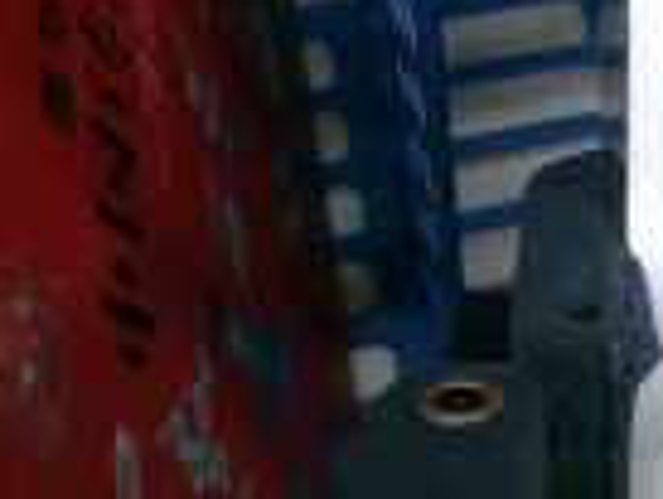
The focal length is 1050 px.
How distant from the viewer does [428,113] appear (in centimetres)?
17.5

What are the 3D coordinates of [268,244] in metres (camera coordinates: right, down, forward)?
(-0.012, -0.001, 0.237)

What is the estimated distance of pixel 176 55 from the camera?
0.656ft

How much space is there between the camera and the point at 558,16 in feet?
1.085

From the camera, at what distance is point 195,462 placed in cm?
16.6

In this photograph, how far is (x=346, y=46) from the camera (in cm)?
33.3

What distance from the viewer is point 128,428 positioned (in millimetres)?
146

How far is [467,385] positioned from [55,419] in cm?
6.6

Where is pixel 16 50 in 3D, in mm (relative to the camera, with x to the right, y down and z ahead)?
(-36, -24, 136)

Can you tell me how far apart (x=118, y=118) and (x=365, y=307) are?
15.6 cm

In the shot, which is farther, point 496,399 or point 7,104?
point 7,104

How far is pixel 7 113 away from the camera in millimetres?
130

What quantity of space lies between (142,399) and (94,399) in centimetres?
1.6

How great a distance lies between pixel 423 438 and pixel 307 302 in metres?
0.194

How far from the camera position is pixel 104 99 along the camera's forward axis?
160 mm

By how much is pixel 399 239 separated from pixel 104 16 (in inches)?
6.30

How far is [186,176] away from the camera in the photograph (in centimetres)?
19.1

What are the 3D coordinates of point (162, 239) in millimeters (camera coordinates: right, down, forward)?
(-24, -2, 172)

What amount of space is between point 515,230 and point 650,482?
0.778ft
